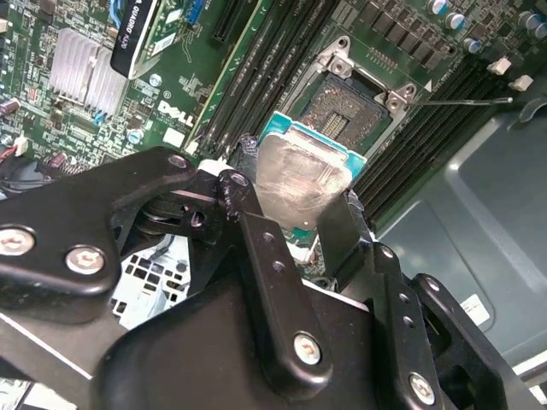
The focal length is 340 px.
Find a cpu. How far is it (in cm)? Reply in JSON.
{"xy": [299, 175], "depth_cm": 14.3}
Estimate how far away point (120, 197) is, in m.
0.078
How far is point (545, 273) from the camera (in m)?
0.166
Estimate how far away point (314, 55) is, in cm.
21.4
